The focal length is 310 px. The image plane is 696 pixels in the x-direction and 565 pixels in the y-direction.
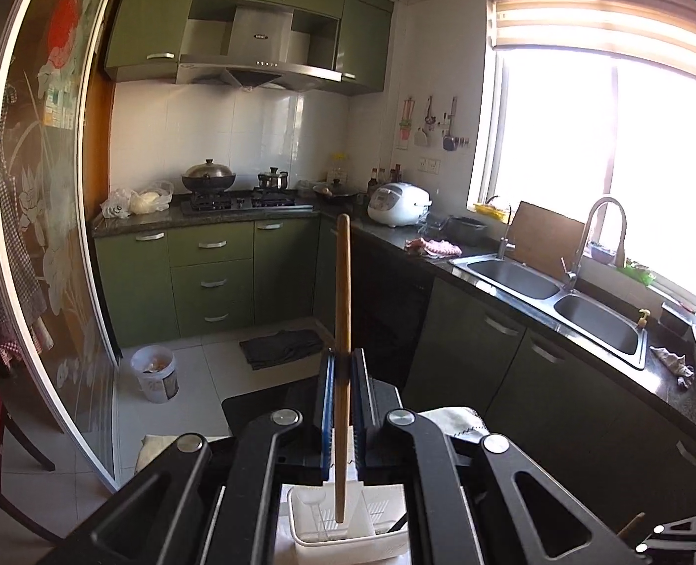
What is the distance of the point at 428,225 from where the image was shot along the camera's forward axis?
1.520 meters

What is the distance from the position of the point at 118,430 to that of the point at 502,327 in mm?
1602

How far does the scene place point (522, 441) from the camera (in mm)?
792

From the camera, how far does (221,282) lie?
1.574 metres

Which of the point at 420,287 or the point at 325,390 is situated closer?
the point at 325,390

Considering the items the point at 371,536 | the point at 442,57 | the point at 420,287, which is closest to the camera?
the point at 371,536

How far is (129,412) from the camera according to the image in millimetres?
1078

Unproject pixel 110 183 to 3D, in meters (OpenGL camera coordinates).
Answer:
(-1.475, 0.621, -1.399)

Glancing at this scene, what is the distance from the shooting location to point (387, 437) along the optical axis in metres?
0.079

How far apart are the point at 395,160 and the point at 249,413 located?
1.735m

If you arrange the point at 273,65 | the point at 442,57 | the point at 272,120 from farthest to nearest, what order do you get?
the point at 272,120, the point at 442,57, the point at 273,65

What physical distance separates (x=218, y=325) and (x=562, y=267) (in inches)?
70.64

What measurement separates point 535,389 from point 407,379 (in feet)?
2.042

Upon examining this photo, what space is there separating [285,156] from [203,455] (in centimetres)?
218.7

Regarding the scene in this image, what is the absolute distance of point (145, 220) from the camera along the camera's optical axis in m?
1.256

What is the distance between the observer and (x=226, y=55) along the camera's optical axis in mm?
1253

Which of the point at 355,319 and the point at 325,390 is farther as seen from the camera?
the point at 355,319

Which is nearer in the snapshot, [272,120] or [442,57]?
[442,57]

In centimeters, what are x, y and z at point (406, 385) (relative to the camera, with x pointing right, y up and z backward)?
(26.3, -46.1, -130.2)

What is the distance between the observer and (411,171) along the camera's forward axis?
5.915 feet

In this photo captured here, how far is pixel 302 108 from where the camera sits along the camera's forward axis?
6.276ft

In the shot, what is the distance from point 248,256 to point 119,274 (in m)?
0.726

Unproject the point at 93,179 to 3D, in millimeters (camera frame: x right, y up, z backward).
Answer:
(-1348, 551, -1125)
